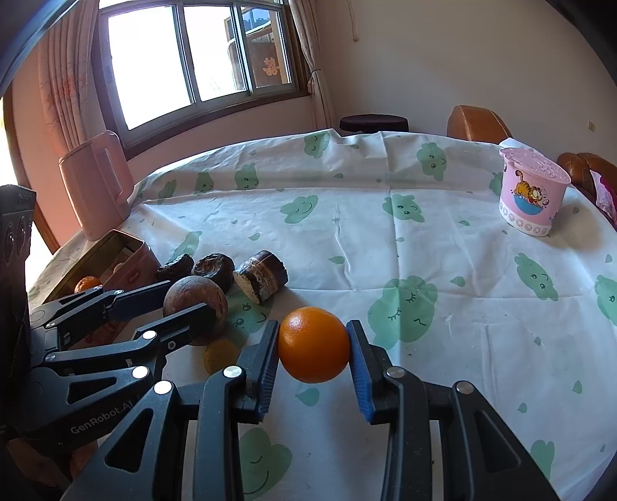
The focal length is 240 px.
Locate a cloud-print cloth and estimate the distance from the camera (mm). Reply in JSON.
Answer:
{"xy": [386, 231], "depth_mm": 223}

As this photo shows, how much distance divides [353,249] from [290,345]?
0.130m

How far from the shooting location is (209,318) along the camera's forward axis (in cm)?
13.2

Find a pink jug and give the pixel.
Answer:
(96, 185)

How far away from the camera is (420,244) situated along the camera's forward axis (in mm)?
203

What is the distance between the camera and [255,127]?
151.7 centimetres

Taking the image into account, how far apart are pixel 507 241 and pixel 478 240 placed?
0.044m

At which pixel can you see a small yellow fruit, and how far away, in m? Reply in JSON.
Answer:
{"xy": [220, 355], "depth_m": 0.130}

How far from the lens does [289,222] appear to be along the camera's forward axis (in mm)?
266

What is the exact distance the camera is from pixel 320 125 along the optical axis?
6.658 ft

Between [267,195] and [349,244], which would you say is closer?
[349,244]

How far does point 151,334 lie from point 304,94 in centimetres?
237.3

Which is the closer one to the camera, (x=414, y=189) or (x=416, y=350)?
(x=416, y=350)

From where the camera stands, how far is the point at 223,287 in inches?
7.62

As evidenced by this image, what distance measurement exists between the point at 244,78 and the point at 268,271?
193.5 centimetres

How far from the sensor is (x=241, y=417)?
0.206ft

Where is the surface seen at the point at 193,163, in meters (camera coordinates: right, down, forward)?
(-0.228, -0.199, 0.389)

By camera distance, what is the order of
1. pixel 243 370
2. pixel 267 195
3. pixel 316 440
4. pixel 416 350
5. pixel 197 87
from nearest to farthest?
pixel 243 370
pixel 316 440
pixel 416 350
pixel 267 195
pixel 197 87

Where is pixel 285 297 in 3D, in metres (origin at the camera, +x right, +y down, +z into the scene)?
(-0.020, 0.025, 0.184)

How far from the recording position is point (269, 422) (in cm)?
11.3
